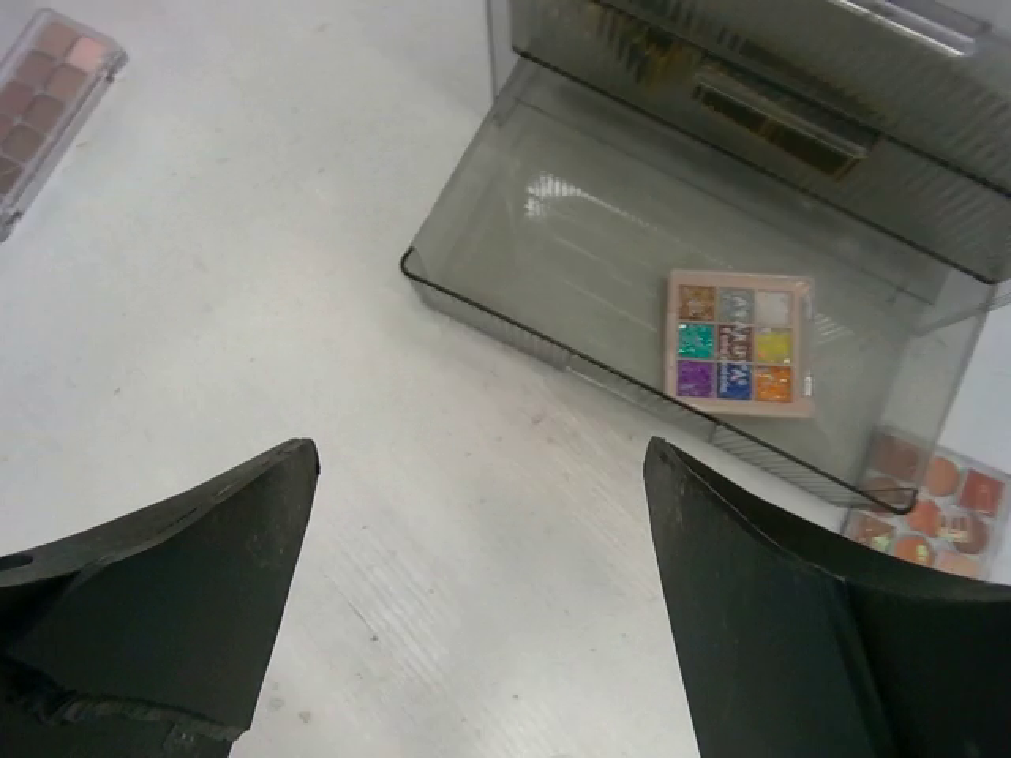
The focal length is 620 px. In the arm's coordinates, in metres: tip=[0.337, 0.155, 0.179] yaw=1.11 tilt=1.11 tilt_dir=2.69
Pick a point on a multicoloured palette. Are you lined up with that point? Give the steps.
Multicoloured palette: at (743, 340)
Spot straight below the gripper: (495, 493)
Gap right in the image ~ 0.121 m
Gap up in the image ~ 0.075 m
Image right, in the arm's axes = (cos(yaw), sin(yaw)) = (cos(1.11), sin(1.11)) = (0.445, 0.896)
Image up, in the arm's axes = (-sin(yaw), cos(yaw)) = (-0.896, 0.445)
Move = gap right * image right + gap up * image up = 0.121 * (0.445, 0.896) + 0.075 * (-0.896, 0.445) = (-0.013, 0.142) m
New position = tip + move = (0.337, 0.155) + (-0.013, 0.142) = (0.324, 0.297) m
Distance to move = sqrt((-0.013)**2 + 0.142**2) = 0.143 m
Lined up (within 0.02 m)? 0.143 >= 0.02, so no
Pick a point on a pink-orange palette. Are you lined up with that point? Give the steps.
Pink-orange palette: at (932, 509)
Spot straight below the gripper: (495, 493)
Gap right in the image ~ 0.214 m
Gap up in the image ~ -0.006 m
Image right, in the arm's axes = (cos(yaw), sin(yaw)) = (cos(1.11), sin(1.11)) = (0.445, 0.896)
Image up, in the arm's axes = (-sin(yaw), cos(yaw)) = (-0.896, 0.445)
Move = gap right * image right + gap up * image up = 0.214 * (0.445, 0.896) + (-0.006) * (-0.896, 0.445) = (0.101, 0.189) m
New position = tip + move = (0.337, 0.155) + (0.101, 0.189) = (0.438, 0.344) m
Distance to move = sqrt(0.101**2 + 0.189**2) = 0.214 m
Lined up (within 0.02 m)? 0.214 >= 0.02, so no
